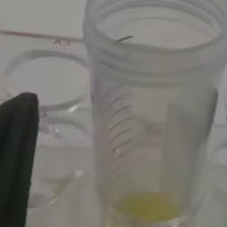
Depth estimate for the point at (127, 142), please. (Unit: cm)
13 centimeters.
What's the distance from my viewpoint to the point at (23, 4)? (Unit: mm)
320 millimeters.
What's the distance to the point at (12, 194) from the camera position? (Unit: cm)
10 centimeters.
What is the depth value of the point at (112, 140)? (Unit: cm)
13 centimeters.
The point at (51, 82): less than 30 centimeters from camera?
Yes.
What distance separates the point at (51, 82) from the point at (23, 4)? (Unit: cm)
11 centimeters.
